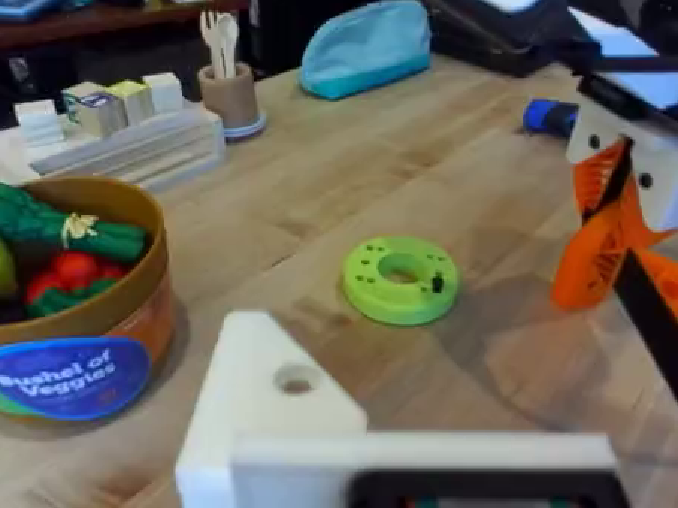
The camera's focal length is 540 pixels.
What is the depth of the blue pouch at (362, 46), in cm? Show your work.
Actual span ≈ 9.8 cm
Endpoints: (351, 12), (376, 86)
Apparent span = √((376 - 351)² + (86 - 12)²) = 78 px
Depth = focal length · actual span / apparent span = 540 · 9.8 / 78 = 67.8 cm
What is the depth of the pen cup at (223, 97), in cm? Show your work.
Actual span ≈ 5.5 cm
Endpoints: (204, 101), (254, 91)
Apparent span = √((254 - 204)² + (101 - 91)²) = 51 px
Depth = focal length · actual span / apparent span = 540 · 5.5 / 51 = 58.2 cm
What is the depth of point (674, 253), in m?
0.481
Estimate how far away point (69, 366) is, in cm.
28.0
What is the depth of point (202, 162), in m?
0.553
